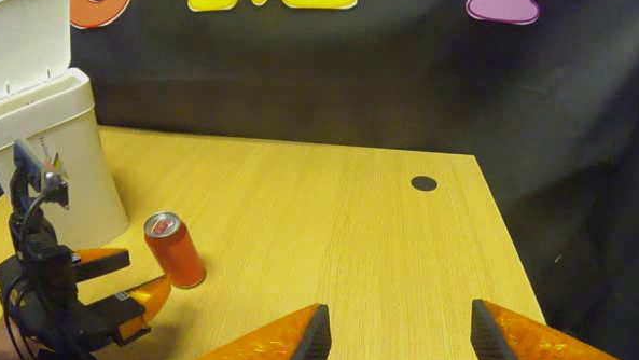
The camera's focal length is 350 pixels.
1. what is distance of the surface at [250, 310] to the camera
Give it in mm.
approx. 410 millimetres
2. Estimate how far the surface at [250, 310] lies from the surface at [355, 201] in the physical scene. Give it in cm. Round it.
approx. 29 centimetres
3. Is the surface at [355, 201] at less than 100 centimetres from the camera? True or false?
true
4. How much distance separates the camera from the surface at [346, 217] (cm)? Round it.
approx. 57 centimetres
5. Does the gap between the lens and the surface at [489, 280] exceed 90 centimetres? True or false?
false
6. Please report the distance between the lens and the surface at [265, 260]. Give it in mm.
approx. 491 millimetres
